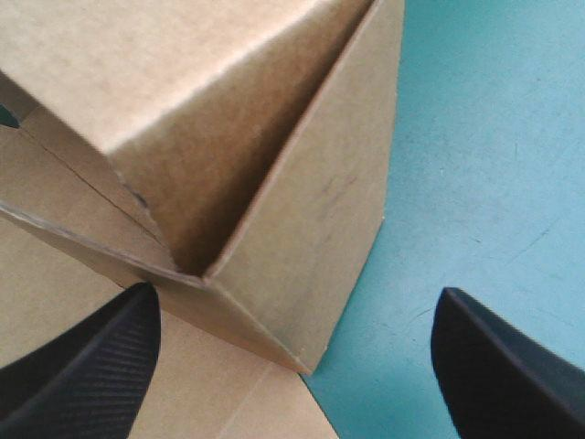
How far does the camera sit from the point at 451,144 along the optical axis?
0.293 m

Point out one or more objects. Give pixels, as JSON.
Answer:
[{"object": "box", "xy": [340, 174]}]

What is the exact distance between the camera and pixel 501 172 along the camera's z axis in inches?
11.08

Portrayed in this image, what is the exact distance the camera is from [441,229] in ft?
0.902

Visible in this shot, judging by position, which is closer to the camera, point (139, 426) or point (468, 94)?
point (139, 426)

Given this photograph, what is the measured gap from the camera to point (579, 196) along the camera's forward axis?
26.9cm

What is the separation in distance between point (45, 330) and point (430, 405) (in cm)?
23.8

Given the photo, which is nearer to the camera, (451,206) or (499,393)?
(499,393)

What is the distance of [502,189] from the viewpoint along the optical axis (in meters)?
0.278

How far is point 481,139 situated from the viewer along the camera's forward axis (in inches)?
11.47

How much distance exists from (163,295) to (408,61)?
0.817 feet

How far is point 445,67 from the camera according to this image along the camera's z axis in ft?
1.030

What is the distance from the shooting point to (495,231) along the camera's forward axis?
269 mm

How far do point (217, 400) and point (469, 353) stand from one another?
197 mm

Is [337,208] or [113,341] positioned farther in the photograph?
[337,208]

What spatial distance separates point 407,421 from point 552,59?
0.246m

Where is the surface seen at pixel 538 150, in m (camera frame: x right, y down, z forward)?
(0.153, -0.030, 0.282)

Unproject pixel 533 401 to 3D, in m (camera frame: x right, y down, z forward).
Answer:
(0.040, 0.034, 0.076)
